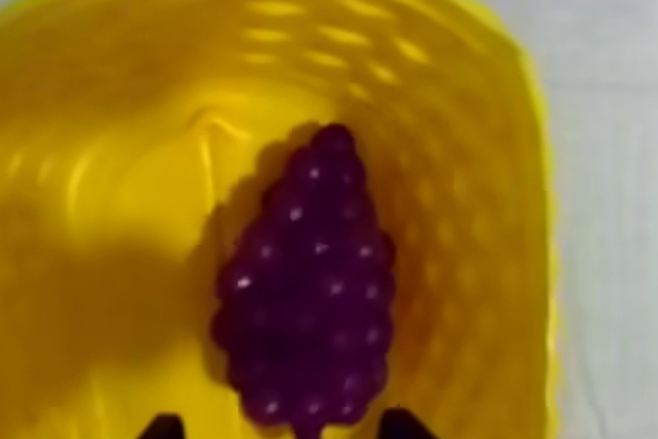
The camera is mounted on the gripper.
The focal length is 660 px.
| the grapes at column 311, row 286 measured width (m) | 0.07 |
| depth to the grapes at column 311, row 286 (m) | 0.24 |
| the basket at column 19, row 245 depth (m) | 0.25 |
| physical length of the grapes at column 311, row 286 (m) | 0.12 |
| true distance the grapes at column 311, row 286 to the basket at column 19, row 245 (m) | 0.12 |
